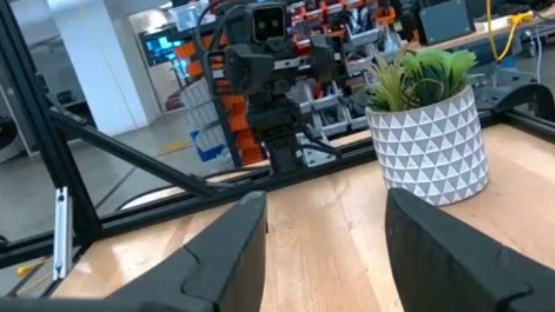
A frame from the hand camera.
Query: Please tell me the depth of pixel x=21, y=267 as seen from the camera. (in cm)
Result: 85.4
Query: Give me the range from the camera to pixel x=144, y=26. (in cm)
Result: 518.0
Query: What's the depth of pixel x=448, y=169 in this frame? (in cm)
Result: 51.8
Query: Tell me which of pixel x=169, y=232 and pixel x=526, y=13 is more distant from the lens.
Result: pixel x=526, y=13
